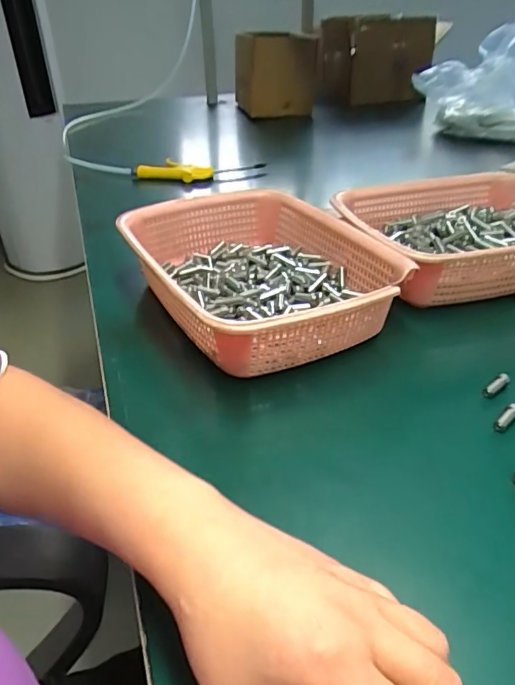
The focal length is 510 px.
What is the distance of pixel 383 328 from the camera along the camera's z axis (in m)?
0.49

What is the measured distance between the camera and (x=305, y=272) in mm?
550

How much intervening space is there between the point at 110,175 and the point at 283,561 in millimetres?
928

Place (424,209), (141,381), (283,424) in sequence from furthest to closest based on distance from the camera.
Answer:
(424,209) > (141,381) > (283,424)

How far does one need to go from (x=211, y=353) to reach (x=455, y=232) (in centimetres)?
32.3

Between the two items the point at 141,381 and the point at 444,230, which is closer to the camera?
the point at 141,381

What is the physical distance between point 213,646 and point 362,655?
59 mm

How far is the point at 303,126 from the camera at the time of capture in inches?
52.33

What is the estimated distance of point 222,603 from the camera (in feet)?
0.69

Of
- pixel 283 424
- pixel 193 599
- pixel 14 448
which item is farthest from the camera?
pixel 283 424

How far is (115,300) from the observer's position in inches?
21.99

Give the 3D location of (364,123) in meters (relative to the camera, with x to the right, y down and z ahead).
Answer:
(0.263, -0.541, 1.245)

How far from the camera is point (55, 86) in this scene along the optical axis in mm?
1891

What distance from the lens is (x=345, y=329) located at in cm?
44.5

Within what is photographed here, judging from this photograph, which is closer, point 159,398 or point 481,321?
point 159,398

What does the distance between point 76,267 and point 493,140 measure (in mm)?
1736

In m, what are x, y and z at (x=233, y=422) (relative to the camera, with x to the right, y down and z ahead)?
(-0.020, 0.067, 0.424)

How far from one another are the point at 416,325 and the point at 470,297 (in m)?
0.07

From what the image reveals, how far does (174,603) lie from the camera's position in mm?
217

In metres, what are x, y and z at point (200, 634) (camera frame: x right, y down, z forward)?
(-0.024, 0.120, 0.210)

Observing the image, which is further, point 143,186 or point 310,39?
point 310,39

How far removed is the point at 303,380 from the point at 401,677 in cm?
27.2

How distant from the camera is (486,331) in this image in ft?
1.65
